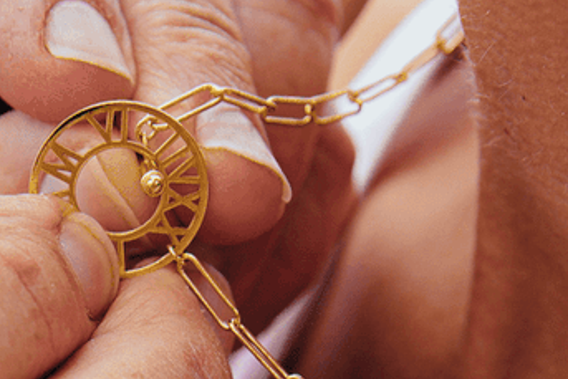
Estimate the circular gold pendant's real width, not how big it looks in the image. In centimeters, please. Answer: 1.9 cm.
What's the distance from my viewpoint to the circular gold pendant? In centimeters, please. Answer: 19.2 cm.
